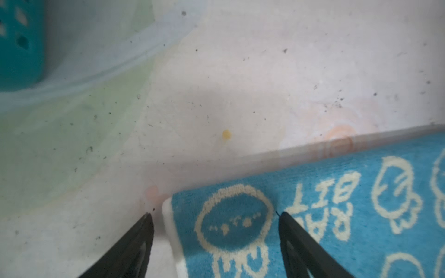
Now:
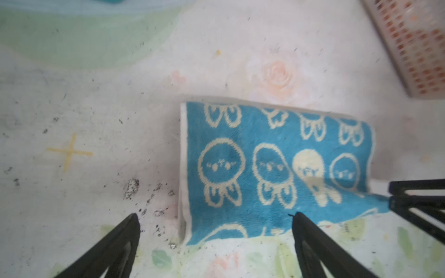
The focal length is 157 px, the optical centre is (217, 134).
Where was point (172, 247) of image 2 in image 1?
out of view
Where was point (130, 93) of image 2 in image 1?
[78, 242]
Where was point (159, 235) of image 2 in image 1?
out of view
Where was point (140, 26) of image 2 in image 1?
[84, 117]
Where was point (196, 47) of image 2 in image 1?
[185, 134]
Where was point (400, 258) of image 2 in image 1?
out of view
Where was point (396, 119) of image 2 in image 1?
out of view
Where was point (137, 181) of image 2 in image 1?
out of view
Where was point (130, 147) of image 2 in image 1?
out of view
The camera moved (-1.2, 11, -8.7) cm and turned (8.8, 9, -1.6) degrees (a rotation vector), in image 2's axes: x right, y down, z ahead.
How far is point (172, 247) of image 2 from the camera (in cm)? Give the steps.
Same point in image 1: out of view, so can't triangulate
Estimated depth ~ 15.1 cm
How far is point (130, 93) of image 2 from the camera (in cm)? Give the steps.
Same point in image 1: (78, 242)
Lens distortion: small, but non-square pixels can throw off triangulation
Estimated depth ~ 15.7 cm
